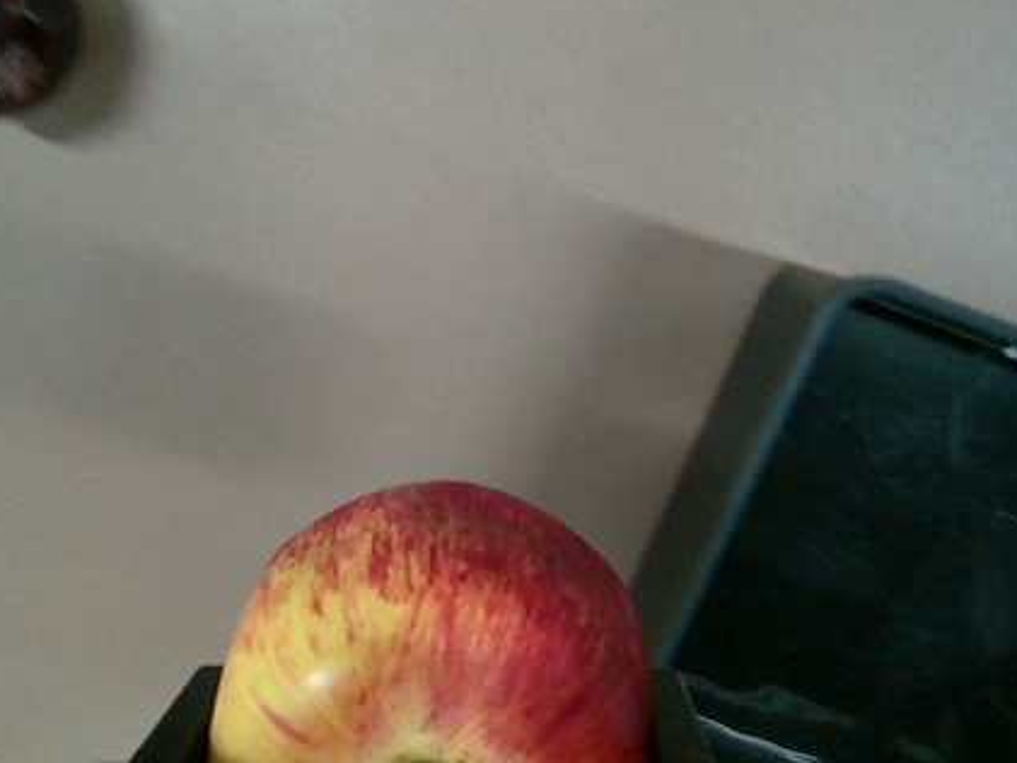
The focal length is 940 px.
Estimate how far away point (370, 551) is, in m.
0.13
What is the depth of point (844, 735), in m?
0.36
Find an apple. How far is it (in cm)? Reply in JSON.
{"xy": [431, 720], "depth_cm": 12.5}
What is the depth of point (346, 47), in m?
0.32
